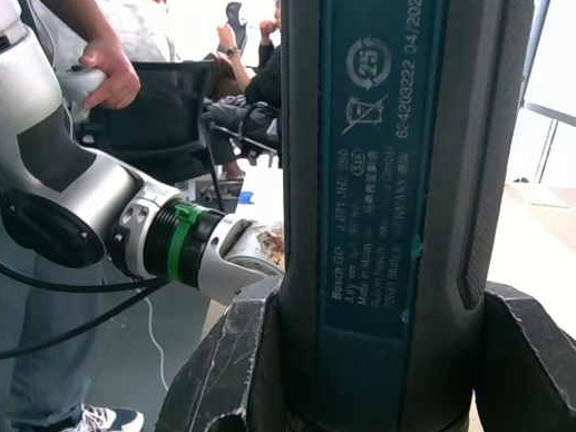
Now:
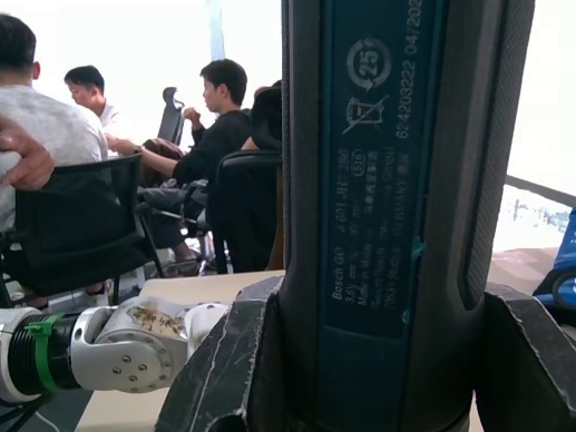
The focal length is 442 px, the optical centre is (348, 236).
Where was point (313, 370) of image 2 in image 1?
on the gripper
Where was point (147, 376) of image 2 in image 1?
hidden
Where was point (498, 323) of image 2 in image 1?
on the gripper
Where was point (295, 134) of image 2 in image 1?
on the gripper
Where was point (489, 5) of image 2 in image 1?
on the gripper
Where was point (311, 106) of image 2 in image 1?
on the gripper
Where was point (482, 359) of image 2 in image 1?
on the gripper
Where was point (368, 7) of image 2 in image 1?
on the gripper
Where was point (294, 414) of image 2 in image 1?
on the gripper
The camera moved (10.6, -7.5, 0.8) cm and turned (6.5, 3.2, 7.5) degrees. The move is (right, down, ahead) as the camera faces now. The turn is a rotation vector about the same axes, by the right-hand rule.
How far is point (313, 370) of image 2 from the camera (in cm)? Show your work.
Match in image 1: it moves with the camera, so can't triangulate
Depth by eye ≈ 7.4 cm
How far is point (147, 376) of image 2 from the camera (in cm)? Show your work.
Match in image 1: hidden, so can't triangulate
Depth by eye ≈ 29.5 cm
